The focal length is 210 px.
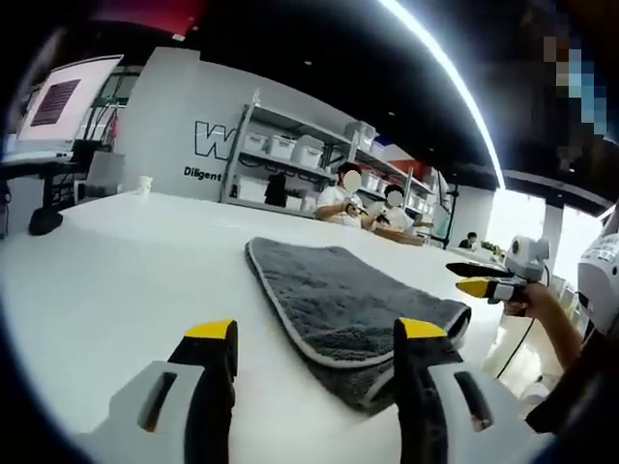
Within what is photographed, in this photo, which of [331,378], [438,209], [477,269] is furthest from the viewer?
[438,209]

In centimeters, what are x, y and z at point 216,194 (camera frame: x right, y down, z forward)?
(-148.5, -56.3, 285.9)

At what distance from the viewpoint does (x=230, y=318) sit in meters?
0.172

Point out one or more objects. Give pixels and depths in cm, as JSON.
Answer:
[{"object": "folded grey towel", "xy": [338, 300], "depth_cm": 23.1}]

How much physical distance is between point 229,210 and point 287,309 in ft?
2.589

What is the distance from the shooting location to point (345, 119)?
12.028 feet

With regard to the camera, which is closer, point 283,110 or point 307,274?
point 307,274

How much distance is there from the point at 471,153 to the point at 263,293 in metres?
5.203

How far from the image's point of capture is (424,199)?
465.9cm

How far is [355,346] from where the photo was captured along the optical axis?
142mm

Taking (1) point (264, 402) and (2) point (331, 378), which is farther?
(2) point (331, 378)

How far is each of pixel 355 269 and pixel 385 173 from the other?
414.6cm

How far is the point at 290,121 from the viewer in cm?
253.8

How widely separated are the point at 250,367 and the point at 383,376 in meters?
0.094

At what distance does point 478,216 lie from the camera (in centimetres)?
421.7

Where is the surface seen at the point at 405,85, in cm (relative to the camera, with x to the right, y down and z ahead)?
(145.8, -229.8, 237.0)

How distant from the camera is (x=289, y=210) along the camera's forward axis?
288.4 cm

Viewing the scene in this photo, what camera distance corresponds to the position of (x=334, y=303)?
223 millimetres
